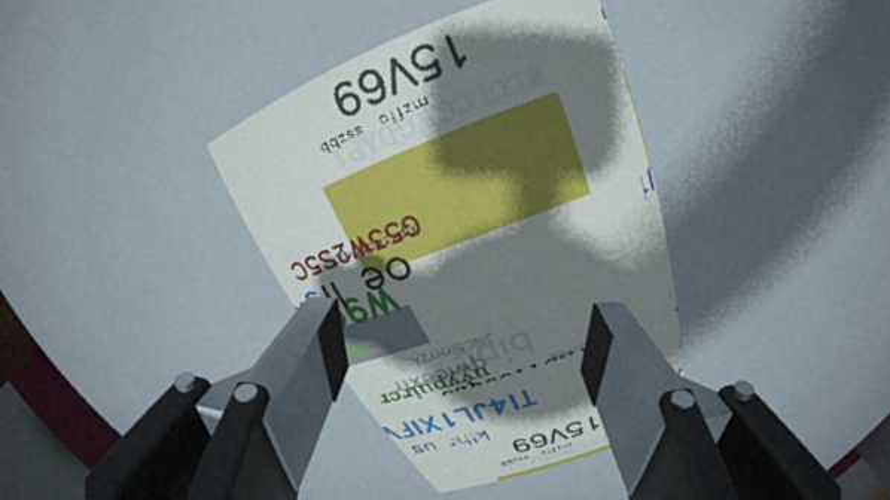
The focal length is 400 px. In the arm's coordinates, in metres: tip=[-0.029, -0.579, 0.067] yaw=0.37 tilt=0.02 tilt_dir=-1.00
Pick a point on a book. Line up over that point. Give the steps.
Book: at (468, 225)
Going straight down, the gripper lands at: (465, 272)
Gap right in the image: about 0.000 m
Gap up in the image: about 0.017 m
Image right, in the arm's axes = (cos(yaw), sin(yaw)) = (cos(0.37), sin(0.37)) = (0.932, 0.362)
Image up, in the arm's axes = (-sin(yaw), cos(yaw)) = (-0.362, 0.932)
Move = gap right * image right + gap up * image up = 0.000 * (0.932, 0.362) + 0.017 * (-0.362, 0.932) = (-0.006, 0.016) m
Target = tip + move = (-0.029, -0.579) + (-0.006, 0.016) = (-0.035, -0.563) m
Length of the move = sqrt((-0.006)^2 + 0.016^2) = 0.017 m
Already lined up (within 0.02 m)? 0.017 < 0.02, so yes
